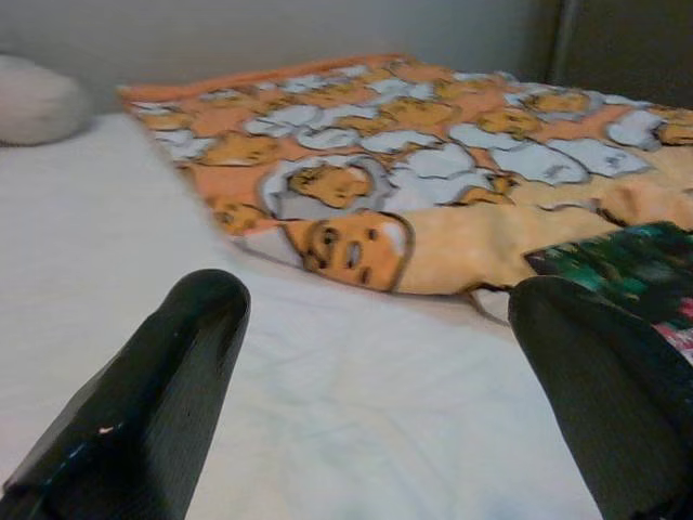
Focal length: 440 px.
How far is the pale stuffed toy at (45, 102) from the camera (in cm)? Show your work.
True size ≈ 14.2 cm
Endpoints: (45, 68), (45, 142)
Size in pixels = 142 − 68 = 74 px
Depth = focal length × true size / size in pixels = 440 × 14.2 / 74 = 84.4 cm
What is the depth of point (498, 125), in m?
0.720
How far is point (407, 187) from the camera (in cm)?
53.5
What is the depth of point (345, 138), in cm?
70.4
